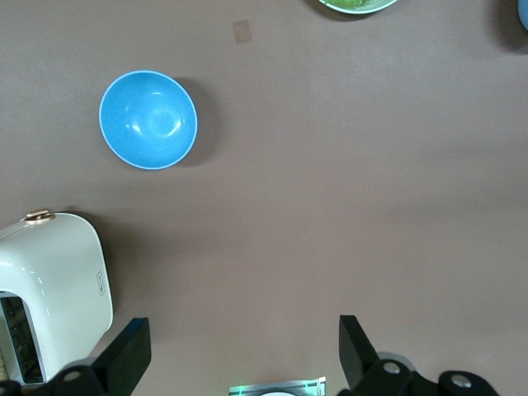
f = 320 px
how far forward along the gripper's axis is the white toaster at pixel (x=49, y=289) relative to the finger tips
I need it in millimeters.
roughly 237 millimeters
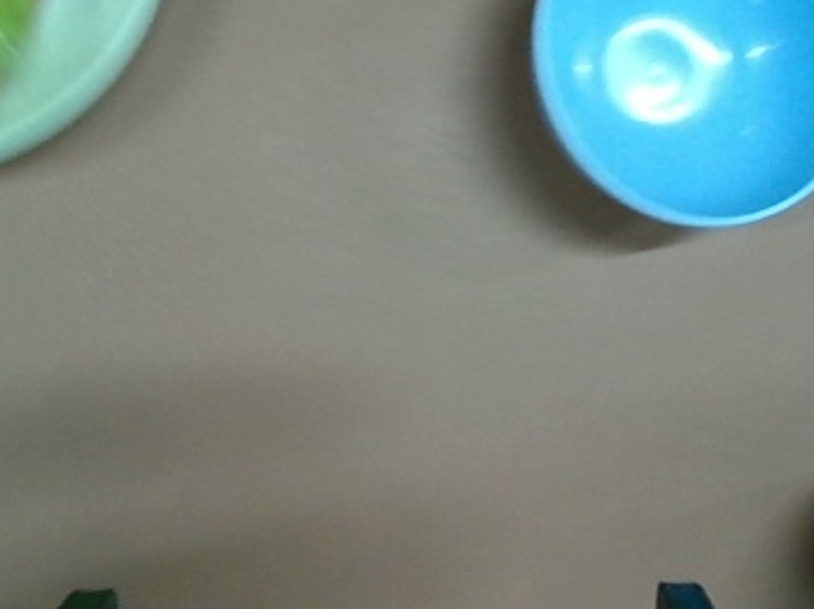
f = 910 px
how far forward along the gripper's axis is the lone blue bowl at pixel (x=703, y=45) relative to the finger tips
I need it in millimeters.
roughly 229 millimeters
